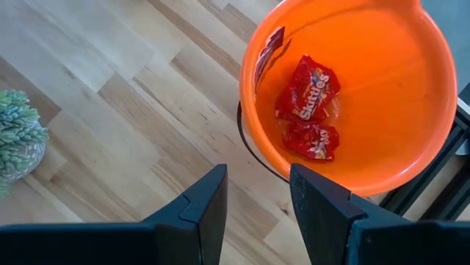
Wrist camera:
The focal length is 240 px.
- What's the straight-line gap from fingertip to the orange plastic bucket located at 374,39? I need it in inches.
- 7.4 inches
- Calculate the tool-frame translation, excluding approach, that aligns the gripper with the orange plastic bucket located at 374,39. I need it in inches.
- right 4.5 inches, then up 2.3 inches
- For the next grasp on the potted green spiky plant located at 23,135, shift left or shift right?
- left
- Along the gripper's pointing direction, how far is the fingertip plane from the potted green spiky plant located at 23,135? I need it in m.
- 0.122 metres
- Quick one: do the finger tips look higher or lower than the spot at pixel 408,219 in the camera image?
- higher
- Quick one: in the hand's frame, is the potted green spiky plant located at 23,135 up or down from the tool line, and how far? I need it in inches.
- down 1.1 inches
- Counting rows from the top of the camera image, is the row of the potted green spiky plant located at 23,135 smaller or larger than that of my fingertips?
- smaller
